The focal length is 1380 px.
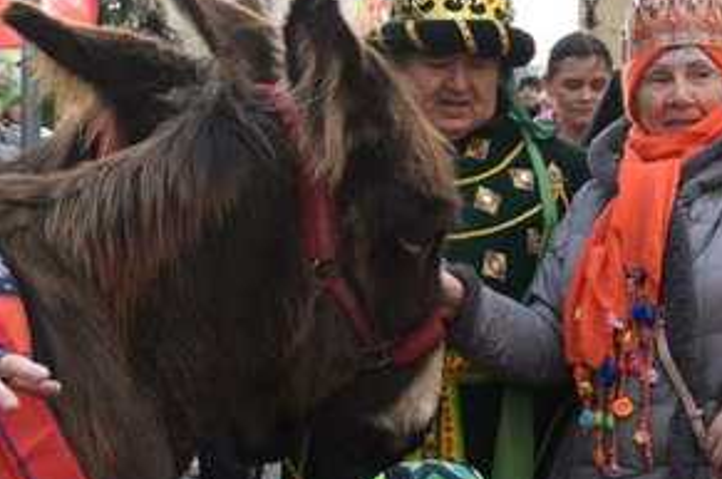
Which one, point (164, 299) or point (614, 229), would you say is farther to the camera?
point (614, 229)

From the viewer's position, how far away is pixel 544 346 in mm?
3248

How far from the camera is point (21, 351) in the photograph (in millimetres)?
2095

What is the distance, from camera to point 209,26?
2.64 metres

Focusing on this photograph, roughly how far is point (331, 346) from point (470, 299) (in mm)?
593

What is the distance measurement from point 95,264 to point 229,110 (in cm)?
39

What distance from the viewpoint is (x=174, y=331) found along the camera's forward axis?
2.39 metres

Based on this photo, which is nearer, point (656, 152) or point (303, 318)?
point (303, 318)

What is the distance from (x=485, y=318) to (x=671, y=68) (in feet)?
2.37

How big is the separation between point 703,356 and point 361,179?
95 cm

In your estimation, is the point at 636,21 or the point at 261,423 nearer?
the point at 261,423

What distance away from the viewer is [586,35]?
758cm

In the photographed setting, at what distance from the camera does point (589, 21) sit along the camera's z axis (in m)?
21.4

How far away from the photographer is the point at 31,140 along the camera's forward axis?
4.98 metres

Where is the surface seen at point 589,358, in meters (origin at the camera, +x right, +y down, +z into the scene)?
(0.50, 0.26, 3.07)

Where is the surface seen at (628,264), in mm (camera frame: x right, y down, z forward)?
(577, 53, 3024)

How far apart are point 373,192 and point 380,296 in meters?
0.20

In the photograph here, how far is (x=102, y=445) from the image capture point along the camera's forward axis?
7.19 feet

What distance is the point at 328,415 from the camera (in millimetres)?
2738

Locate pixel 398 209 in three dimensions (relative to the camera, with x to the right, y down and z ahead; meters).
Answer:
(0.07, -0.05, 2.55)

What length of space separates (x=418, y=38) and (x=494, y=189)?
1.49 feet
